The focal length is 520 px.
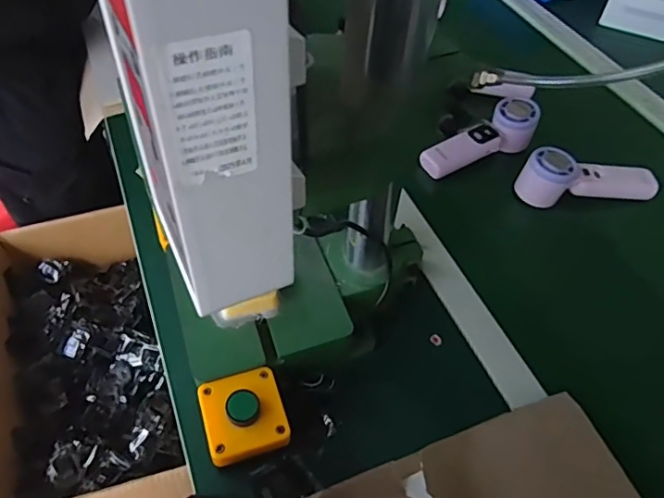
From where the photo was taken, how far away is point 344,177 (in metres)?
0.34

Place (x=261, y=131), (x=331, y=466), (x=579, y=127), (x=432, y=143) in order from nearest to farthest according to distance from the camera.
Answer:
(x=261, y=131)
(x=331, y=466)
(x=432, y=143)
(x=579, y=127)

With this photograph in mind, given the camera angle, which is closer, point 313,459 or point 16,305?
point 313,459

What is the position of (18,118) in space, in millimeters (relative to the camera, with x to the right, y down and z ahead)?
(-484, -201, 768)

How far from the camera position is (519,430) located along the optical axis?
1.582 feet

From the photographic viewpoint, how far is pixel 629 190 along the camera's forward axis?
2.174ft

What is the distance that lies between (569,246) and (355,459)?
1.919ft

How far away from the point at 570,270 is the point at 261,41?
2.727 ft

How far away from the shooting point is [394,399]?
0.50 m

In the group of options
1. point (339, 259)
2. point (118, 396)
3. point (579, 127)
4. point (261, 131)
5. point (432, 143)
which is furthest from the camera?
point (579, 127)

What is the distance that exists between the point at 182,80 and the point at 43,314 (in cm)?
80.4

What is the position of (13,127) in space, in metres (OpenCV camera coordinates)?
(-0.495, -0.189, 0.770)

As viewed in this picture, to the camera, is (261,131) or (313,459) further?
(313,459)

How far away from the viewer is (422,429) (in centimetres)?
48.8

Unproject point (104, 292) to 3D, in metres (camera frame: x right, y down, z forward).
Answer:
(-0.391, 0.074, 0.861)

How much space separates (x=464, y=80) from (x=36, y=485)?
28.77 inches

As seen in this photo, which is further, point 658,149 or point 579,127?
point 579,127

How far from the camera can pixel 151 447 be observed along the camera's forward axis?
716 mm

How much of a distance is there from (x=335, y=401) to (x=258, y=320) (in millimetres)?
106

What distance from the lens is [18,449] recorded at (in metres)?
0.69

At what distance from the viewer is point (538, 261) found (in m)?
0.91

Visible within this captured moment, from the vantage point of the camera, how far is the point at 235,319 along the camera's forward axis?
47.8cm

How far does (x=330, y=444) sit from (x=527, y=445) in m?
0.18
